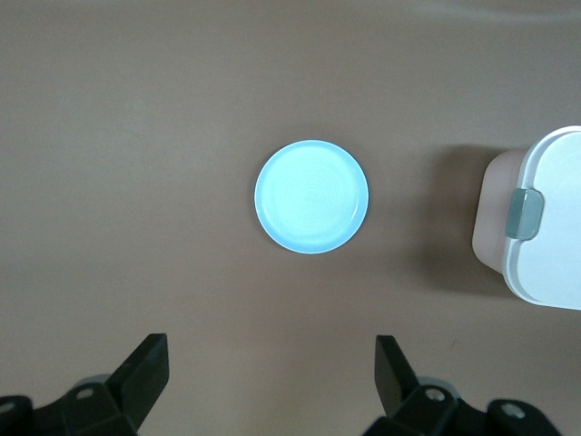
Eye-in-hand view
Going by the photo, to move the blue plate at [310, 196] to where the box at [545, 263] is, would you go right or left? right
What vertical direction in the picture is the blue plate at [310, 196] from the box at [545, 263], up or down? up
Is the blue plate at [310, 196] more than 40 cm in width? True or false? false
